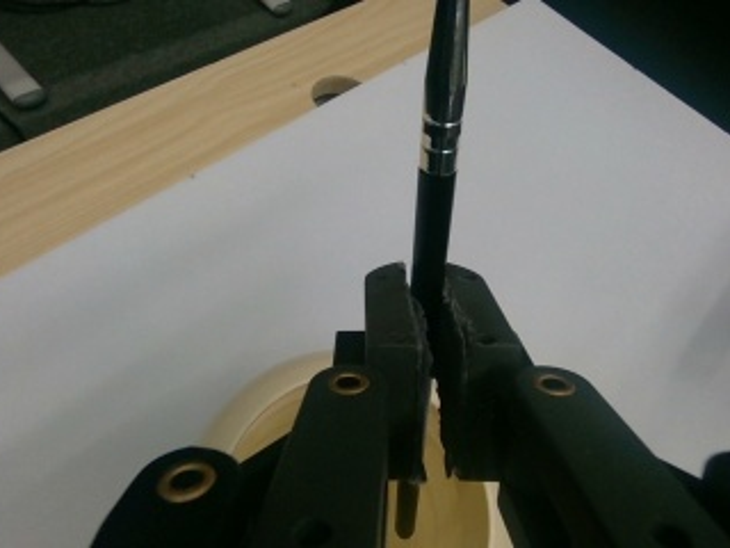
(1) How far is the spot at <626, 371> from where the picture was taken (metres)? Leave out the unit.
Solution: 0.29
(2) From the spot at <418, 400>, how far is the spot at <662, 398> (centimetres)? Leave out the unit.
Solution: 27
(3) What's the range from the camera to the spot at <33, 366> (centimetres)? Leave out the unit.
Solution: 24
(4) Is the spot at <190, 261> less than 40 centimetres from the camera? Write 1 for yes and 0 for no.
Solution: 1
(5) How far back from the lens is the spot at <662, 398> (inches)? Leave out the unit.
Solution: 11
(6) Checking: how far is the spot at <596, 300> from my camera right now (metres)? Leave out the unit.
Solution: 0.32
